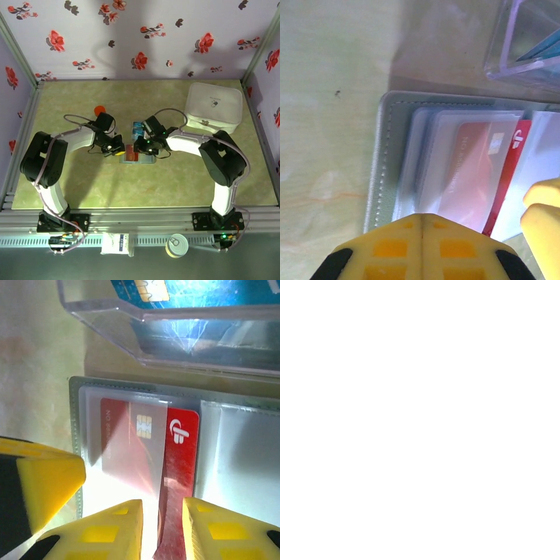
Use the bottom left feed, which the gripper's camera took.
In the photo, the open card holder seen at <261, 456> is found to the right of the gripper.
